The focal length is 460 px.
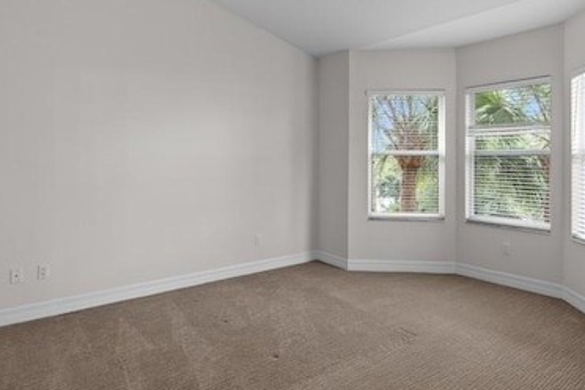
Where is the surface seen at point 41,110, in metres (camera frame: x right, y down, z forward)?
(-2.05, -0.70, 3.84)

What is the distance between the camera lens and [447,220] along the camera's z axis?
5124 millimetres

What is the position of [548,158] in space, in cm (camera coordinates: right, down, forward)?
(246, -36, 428)

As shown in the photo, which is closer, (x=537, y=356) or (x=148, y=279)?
(x=537, y=356)

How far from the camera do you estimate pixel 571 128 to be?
3.90 metres

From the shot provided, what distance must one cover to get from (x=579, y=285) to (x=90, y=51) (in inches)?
186

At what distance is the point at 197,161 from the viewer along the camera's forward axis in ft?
15.7

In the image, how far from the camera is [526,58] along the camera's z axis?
14.1 ft

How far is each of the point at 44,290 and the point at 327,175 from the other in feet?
10.2

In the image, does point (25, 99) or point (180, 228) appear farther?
point (180, 228)

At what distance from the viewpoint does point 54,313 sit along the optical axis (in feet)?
13.2

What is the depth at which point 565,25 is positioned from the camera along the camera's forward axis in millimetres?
3965

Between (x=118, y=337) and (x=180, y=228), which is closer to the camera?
(x=118, y=337)

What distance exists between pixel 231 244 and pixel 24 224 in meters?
1.98

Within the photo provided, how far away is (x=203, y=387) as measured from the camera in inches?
110

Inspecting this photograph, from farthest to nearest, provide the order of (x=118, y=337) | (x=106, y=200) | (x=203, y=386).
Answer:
(x=106, y=200) > (x=118, y=337) > (x=203, y=386)

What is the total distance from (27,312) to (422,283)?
3.57 meters

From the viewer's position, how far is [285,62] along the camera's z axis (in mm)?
5387

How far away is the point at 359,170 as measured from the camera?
17.4ft

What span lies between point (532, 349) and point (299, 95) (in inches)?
143

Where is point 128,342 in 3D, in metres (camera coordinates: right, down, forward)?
(-1.16, 1.04, 3.46)

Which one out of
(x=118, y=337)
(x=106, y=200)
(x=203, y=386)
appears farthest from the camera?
(x=106, y=200)

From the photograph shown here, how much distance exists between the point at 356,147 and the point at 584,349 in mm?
2963
